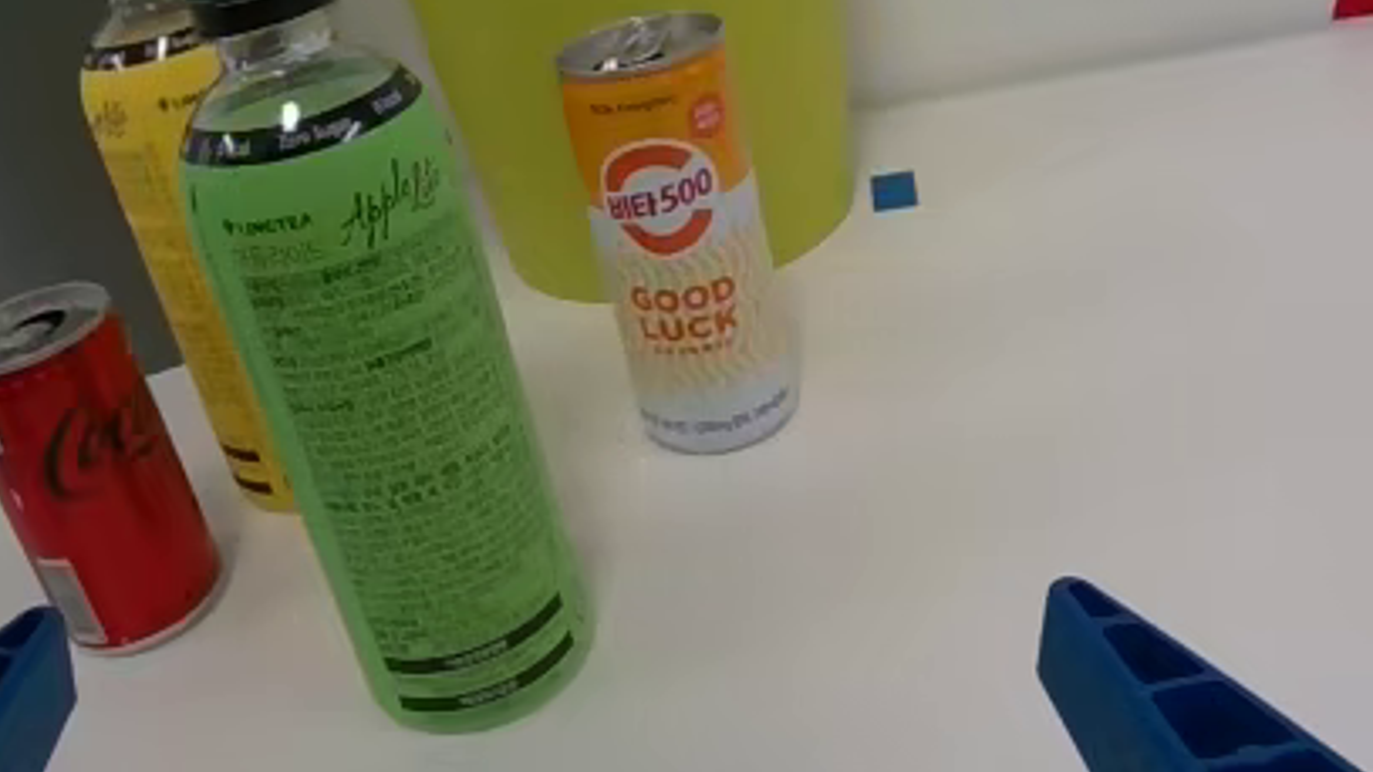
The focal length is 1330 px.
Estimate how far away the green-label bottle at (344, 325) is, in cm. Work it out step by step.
Physical span ≈ 5.9 cm
Endpoints: (244, 356), (490, 281)
Span in the image = √((490 - 244)² + (356 - 281)²) = 257 px
Distance = focal length · physical span / span in the image = 1330 · 5.9 / 257 = 30.5 cm
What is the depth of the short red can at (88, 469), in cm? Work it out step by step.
Physical span ≈ 11.5 cm
Endpoints: (5, 301), (172, 636)
Span in the image = √((172 - 5)² + (636 - 301)²) = 374 px
Distance = focal length · physical span / span in the image = 1330 · 11.5 / 374 = 40.9 cm
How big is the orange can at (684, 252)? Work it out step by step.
Physical span ≈ 13.9 cm
Endpoints: (631, 18), (729, 446)
Span in the image = √((729 - 631)² + (446 - 18)²) = 439 px
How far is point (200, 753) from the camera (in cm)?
36.0
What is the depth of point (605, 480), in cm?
43.1
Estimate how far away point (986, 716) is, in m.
0.307
